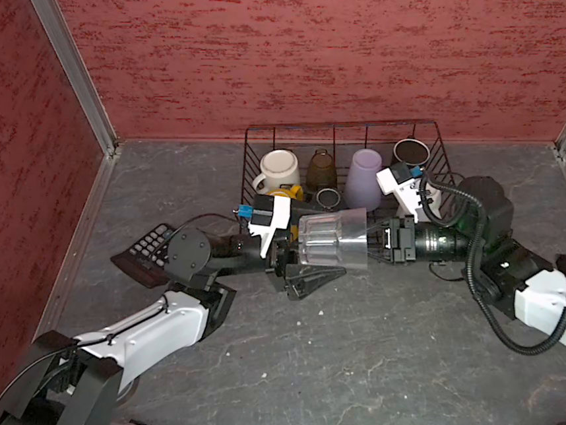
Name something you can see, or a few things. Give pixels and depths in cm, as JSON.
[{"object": "white cup teal outside", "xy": [328, 196], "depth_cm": 95.6}, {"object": "white mug red inside", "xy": [278, 168], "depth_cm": 104.6}, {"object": "black mug", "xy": [415, 151], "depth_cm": 106.4}, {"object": "olive green glass cup", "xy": [321, 169], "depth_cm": 105.4}]
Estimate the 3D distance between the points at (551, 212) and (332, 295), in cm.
56.0
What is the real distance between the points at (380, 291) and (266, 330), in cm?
24.3
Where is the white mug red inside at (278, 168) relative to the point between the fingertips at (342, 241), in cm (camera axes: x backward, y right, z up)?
-39.0, -11.9, 11.7
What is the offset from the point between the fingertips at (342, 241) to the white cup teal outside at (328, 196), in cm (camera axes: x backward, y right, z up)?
-29.9, -1.2, 5.6
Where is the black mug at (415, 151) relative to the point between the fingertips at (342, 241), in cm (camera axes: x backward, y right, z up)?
-40.8, 18.3, 15.6
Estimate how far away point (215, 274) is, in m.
0.632
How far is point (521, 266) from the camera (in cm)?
60.0
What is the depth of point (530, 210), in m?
1.102
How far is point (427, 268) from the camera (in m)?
0.677
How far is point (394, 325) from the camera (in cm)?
92.9
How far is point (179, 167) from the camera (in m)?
1.191
